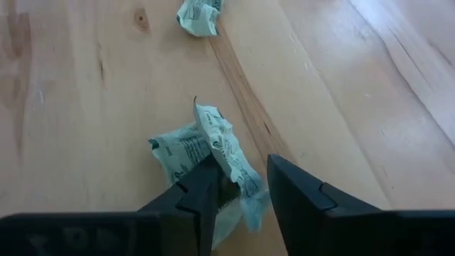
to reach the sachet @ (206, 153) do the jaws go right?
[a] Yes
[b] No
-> [b]
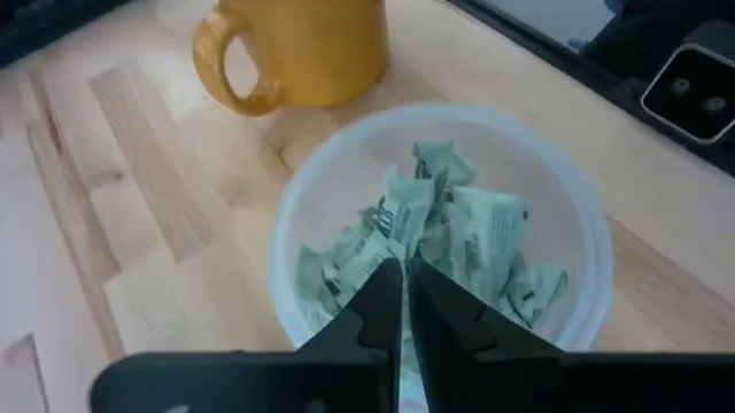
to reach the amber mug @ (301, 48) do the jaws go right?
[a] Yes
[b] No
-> [b]
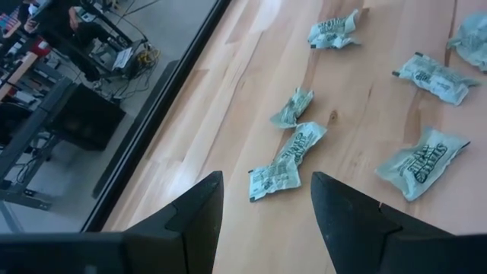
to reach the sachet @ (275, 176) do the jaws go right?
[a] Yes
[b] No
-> [a]
